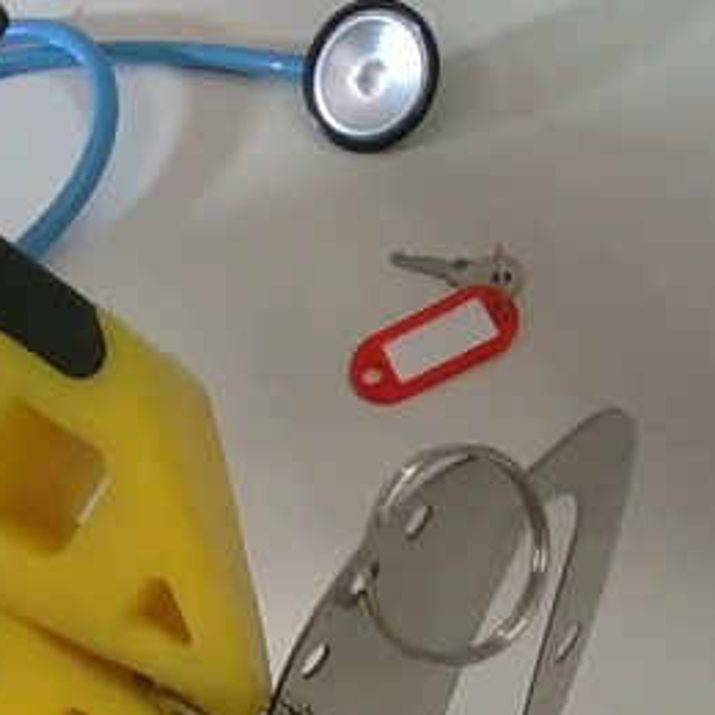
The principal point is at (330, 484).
Give me the signed offset of the blue stethoscope from the camera along each of the axes x right, y down, z forward, in inches. 0.5, -5.0, 13.1
Assuming the axes x right, y down, z forward, what is the location of the red key tag in inches relative to the camera? 1.4, -1.6, 11.6
